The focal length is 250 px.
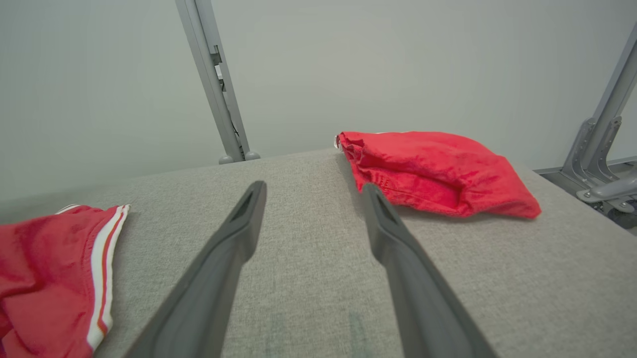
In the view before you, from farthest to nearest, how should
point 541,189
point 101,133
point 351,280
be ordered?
point 101,133 → point 541,189 → point 351,280

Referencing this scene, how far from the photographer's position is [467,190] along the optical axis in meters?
0.20

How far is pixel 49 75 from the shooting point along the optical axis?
490mm

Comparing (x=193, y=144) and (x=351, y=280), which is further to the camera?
(x=193, y=144)

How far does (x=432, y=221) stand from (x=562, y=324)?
102mm

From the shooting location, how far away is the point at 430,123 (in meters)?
0.64

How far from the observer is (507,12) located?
0.51 m

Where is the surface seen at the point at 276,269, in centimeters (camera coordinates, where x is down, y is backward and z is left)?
(7.1, -18.2, 3.0)

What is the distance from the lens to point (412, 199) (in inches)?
8.06

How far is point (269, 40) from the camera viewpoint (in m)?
0.51

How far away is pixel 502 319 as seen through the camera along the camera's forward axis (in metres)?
0.14

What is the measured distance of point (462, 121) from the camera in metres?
0.65

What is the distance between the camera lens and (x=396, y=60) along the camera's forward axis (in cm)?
55.4

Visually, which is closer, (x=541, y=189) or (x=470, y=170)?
(x=470, y=170)

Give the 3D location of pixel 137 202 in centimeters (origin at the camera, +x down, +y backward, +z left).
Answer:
(3.2, -28.0, 21.3)

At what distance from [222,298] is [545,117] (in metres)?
0.92

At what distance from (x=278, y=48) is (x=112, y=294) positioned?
0.51 m

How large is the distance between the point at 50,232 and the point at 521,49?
87.6cm

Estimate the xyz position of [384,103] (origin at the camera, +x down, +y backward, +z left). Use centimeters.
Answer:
(-18.1, -60.4, -16.9)

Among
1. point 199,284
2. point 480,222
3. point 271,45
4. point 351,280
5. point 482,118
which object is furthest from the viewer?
point 482,118

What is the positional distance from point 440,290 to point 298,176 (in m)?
0.24

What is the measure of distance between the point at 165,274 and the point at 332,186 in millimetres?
173

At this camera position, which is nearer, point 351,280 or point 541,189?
point 351,280
